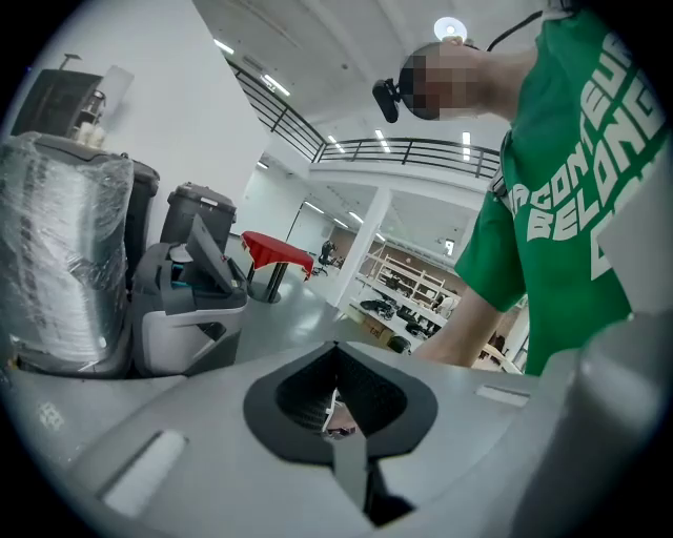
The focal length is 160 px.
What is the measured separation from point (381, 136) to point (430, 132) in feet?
6.120

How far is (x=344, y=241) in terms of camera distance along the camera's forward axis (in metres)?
6.376

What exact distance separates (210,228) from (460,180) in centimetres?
299.2

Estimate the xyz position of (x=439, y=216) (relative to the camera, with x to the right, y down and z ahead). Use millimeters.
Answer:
(2325, -1115, 3122)

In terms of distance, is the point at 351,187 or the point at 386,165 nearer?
the point at 386,165

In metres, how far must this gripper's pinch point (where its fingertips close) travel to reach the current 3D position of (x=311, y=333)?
1.892

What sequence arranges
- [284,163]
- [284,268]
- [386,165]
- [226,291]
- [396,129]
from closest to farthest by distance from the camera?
1. [226,291]
2. [284,268]
3. [386,165]
4. [284,163]
5. [396,129]

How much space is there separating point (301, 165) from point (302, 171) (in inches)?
6.54

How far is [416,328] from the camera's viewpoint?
7.093 ft

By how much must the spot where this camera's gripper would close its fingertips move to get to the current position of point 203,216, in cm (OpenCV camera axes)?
(-102.5, -43.6, 87.8)

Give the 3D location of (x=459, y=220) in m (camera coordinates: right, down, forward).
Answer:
(2.534, -0.954, 2.716)

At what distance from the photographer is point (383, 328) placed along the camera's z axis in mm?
2530

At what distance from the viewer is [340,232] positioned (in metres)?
6.556

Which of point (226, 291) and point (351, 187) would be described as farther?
point (351, 187)

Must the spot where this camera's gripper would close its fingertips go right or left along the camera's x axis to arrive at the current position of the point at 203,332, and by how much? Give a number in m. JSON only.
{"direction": "left", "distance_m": 0.610}

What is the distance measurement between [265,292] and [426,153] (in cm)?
394.4

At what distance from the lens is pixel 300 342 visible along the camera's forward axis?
1569 millimetres

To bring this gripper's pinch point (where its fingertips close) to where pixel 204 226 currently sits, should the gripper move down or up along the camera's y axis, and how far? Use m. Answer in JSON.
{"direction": "up", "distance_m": 0.280}

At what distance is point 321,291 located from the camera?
12.239 feet

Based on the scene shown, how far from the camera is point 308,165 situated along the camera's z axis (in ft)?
12.483

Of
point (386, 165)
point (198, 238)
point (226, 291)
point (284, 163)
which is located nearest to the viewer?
point (198, 238)

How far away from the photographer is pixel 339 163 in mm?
3250

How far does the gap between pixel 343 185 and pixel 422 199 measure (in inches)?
72.57

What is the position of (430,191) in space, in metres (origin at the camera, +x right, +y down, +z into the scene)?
(1.437, -1.133, 2.066)

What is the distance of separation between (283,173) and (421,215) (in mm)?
4345

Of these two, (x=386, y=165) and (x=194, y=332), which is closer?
(x=194, y=332)

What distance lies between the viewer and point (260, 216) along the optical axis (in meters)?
4.720
